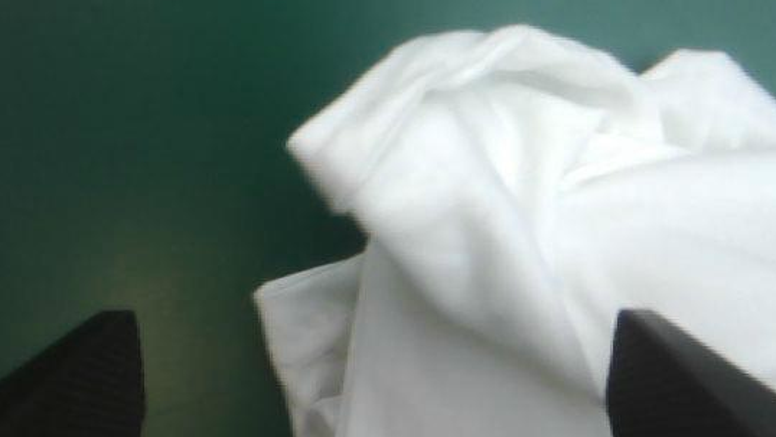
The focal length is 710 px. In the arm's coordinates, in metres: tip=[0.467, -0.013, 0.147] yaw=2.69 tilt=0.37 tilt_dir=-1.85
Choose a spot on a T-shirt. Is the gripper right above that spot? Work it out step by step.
T-shirt: pixel (524, 293)
Spot straight below the gripper: (394, 304)
Error right in the image: about 0.028 m
Error up in the image: about 0.006 m
Image right, in the arm's axes = (cos(yaw), sin(yaw)) = (cos(2.69), sin(2.69)) = (-0.900, 0.436)
Image up, in the arm's axes = (-sin(yaw), cos(yaw)) = (-0.436, -0.900)
Move = error right * image right + error up * image up = 0.028 * (-0.900, 0.436) + 0.006 * (-0.436, -0.900) = (-0.028, 0.007) m
Target = tip + move = (0.467, -0.013) + (-0.028, 0.007) = (0.439, -0.006) m
Distance to move = sqrt((-0.028)^2 + 0.007^2) = 0.029 m
Lined up (within 0.02 m)? 0.029 >= 0.02, so no
